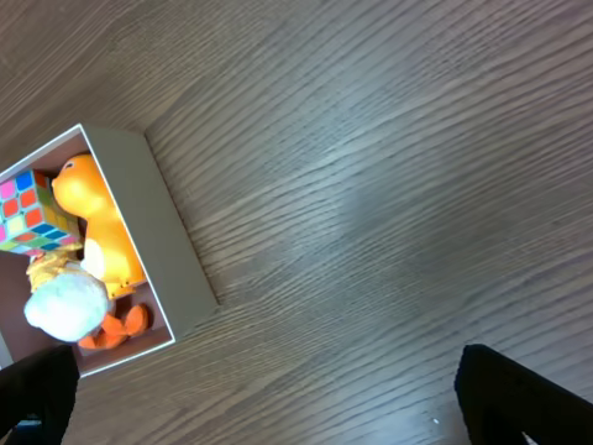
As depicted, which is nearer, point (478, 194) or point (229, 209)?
point (478, 194)

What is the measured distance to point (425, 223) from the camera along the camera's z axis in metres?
0.350

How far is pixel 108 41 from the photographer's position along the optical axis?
1.284 feet

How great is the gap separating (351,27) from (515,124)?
154mm

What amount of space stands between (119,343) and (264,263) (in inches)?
6.89

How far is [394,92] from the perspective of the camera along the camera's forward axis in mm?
343

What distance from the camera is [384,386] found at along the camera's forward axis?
372mm

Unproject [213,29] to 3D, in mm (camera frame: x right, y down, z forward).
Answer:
(-78, -181, 368)

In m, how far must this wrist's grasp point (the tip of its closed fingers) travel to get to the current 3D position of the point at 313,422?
0.337

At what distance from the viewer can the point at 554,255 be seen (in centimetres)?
33.4

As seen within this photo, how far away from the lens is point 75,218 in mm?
377

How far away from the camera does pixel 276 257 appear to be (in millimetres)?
380

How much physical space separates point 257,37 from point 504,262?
0.942 feet

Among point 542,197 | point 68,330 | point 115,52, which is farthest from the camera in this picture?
point 115,52

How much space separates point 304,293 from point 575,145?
246 millimetres

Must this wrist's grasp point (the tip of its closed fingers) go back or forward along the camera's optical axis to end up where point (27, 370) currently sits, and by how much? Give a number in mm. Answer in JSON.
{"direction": "back", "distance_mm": 21}

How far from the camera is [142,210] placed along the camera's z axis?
33.6cm

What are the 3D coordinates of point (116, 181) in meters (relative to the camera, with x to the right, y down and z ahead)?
(-0.148, -0.034, 0.318)

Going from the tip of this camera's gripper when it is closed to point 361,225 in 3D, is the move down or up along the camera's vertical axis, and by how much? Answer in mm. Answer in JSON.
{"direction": "up", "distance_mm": 32}

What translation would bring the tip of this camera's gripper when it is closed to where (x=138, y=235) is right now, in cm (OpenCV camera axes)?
(-12.0, -2.4, 22.2)

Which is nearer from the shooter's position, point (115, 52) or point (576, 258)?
point (576, 258)

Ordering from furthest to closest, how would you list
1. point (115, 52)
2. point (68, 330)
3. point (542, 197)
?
point (115, 52) > point (68, 330) > point (542, 197)

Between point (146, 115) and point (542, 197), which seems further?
point (146, 115)

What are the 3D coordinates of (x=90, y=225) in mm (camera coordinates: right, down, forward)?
(-186, 3, 346)

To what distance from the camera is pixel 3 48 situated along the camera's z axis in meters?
0.418

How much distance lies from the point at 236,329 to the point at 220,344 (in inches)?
0.99

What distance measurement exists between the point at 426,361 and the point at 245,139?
0.258 meters
